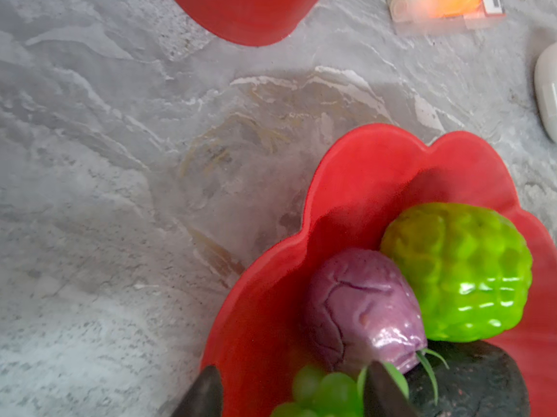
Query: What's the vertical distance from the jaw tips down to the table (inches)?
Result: 2.8 inches.
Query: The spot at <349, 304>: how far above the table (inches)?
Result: 1.9 inches.
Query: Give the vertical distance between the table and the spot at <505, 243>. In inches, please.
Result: 2.9 inches.
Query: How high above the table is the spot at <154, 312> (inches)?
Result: 0.0 inches.
